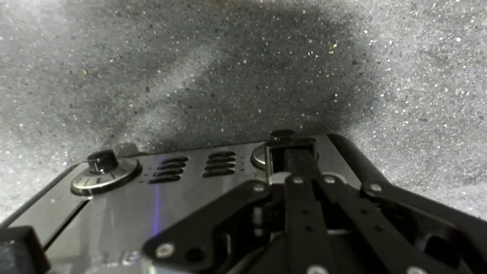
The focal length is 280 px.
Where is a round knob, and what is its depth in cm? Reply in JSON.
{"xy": [102, 167], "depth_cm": 20.5}
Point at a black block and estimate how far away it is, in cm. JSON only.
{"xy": [21, 249], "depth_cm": 11.6}
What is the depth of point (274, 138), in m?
0.193
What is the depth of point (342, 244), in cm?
9.1
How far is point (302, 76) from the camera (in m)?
0.232
